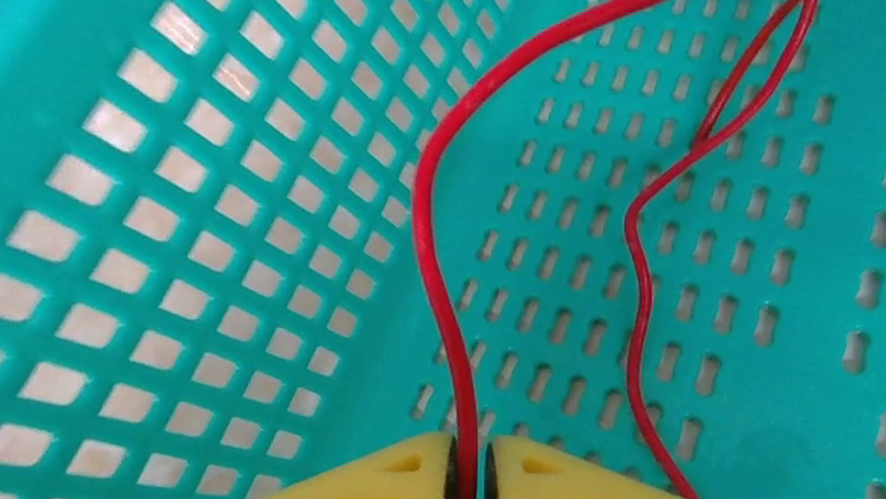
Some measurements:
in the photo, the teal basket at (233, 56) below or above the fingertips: above
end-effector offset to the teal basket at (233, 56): 1.9 in left / 2.1 in up / 2.1 in forward
